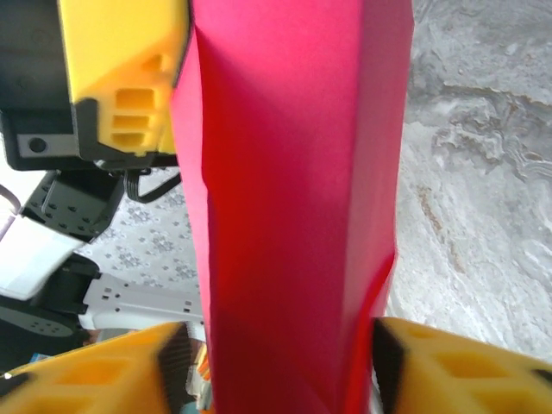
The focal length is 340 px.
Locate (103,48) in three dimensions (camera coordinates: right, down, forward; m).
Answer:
(-0.041, -0.037, 0.079)

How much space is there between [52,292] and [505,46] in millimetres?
551

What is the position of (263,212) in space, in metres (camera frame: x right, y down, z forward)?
(-0.003, 0.001, 0.069)

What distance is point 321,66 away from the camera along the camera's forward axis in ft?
0.201

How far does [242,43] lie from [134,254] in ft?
5.034

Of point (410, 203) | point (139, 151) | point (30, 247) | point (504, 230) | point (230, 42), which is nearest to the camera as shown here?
point (230, 42)

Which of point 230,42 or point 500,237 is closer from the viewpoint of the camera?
point 230,42

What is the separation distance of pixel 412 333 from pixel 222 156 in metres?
0.060

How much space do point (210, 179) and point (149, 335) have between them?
0.136 ft

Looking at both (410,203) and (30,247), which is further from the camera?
(410,203)

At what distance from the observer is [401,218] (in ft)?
1.320

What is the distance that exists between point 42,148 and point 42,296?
0.342 metres

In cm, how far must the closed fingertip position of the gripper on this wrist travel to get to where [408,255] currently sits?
31.5

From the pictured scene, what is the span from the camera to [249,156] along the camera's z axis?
6.8cm

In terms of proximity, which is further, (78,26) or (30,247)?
(30,247)

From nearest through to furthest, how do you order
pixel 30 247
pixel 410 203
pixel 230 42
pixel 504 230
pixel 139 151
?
pixel 230 42 < pixel 139 151 < pixel 504 230 < pixel 30 247 < pixel 410 203

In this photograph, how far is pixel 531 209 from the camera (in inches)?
9.68

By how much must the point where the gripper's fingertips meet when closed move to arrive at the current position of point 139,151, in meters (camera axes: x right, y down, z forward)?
(-0.051, -0.056, 0.027)

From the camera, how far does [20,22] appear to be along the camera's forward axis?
11.8cm

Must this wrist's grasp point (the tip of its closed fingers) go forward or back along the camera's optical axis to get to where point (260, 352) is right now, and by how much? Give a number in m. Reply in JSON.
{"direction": "back", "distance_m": 0.017}

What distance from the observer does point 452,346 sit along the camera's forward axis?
72mm

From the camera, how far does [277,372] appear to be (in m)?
0.077

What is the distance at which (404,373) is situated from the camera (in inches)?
2.58

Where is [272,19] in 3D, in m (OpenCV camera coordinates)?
(-0.001, -0.035, 0.062)

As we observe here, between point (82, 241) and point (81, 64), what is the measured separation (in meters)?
0.244

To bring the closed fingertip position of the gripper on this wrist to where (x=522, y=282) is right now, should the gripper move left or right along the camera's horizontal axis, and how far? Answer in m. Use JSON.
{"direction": "right", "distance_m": 0.175}

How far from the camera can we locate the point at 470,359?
0.068 meters
